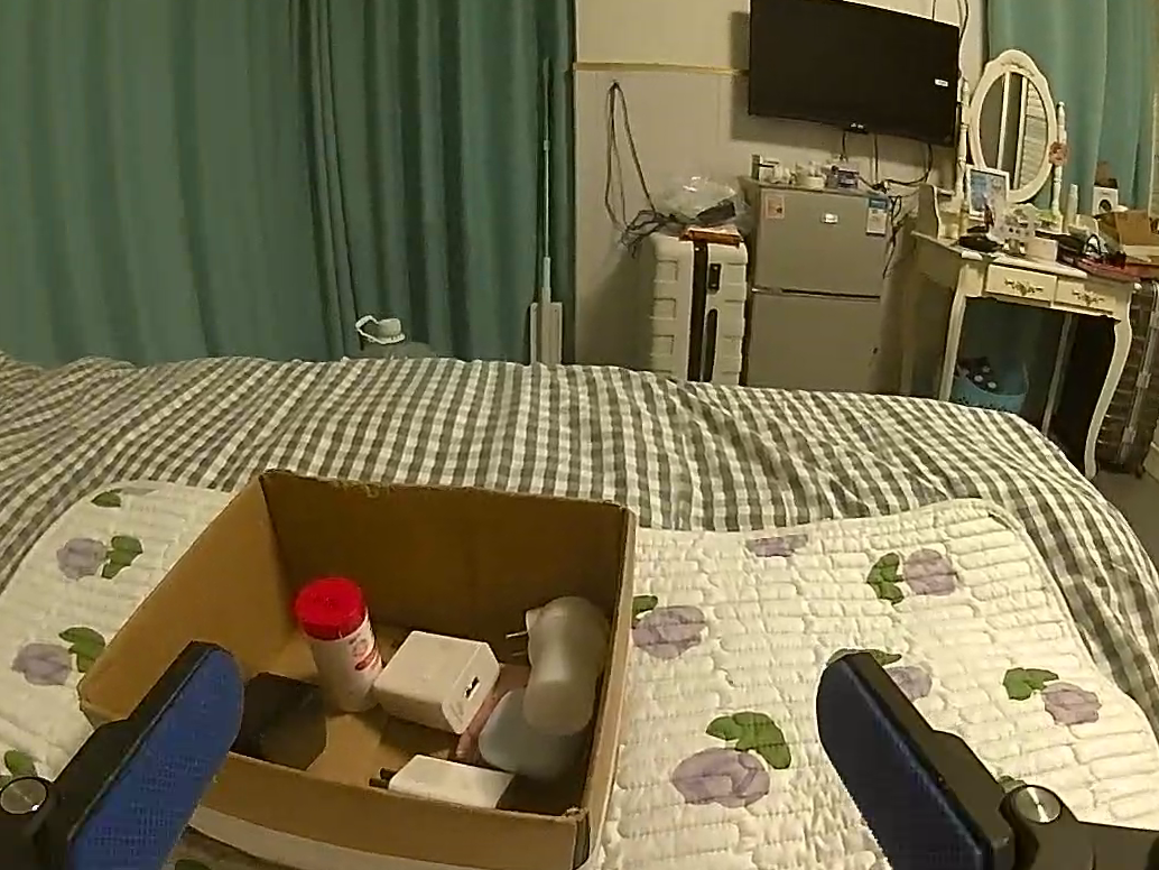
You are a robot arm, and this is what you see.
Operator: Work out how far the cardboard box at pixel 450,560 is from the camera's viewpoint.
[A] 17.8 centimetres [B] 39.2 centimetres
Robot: B
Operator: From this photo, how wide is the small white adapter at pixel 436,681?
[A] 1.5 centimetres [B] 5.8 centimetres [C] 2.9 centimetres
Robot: B
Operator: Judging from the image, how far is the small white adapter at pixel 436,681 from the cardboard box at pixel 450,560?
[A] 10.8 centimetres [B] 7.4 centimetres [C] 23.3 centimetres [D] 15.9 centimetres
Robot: B
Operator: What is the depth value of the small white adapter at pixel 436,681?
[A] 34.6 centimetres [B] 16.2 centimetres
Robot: A
